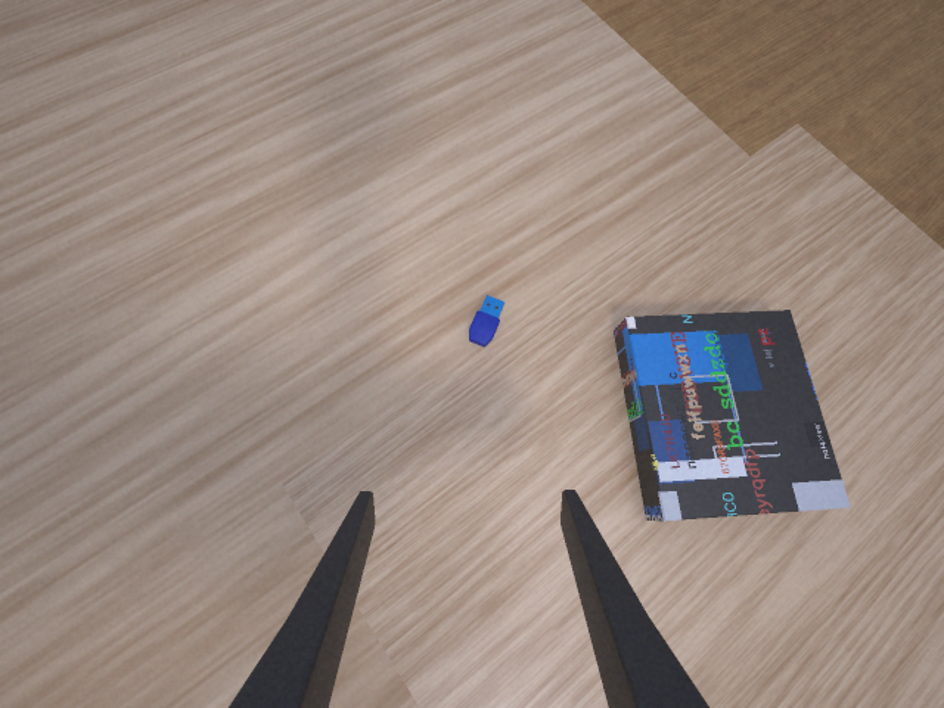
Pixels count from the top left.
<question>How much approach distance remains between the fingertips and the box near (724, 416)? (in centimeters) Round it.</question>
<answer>Approx. 9cm.</answer>
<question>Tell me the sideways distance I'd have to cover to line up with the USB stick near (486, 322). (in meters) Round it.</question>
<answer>That's 0.01m right.</answer>
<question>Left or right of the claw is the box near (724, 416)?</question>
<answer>Right.</answer>
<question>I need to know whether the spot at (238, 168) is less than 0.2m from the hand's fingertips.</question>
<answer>no</answer>
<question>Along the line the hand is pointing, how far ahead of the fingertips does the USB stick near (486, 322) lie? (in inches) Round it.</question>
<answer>Still 5in.</answer>
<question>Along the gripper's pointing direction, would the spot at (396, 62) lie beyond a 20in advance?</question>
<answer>no</answer>
